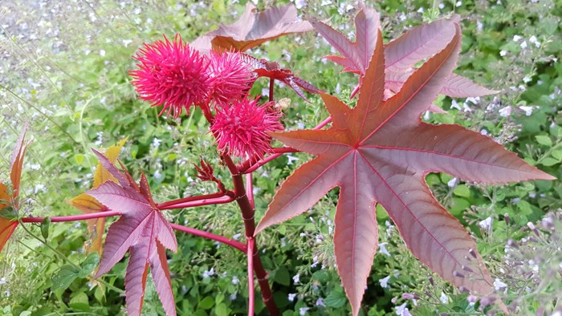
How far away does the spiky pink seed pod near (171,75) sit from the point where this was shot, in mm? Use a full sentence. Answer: In camera coordinates, the spiky pink seed pod near (171,75) has a depth of 288 millimeters.
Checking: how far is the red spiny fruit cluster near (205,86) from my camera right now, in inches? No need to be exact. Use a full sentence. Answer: In camera coordinates, the red spiny fruit cluster near (205,86) has a depth of 12 inches.
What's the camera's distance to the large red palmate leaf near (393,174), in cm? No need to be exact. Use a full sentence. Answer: Measured from the camera, the large red palmate leaf near (393,174) is 30 centimeters away.
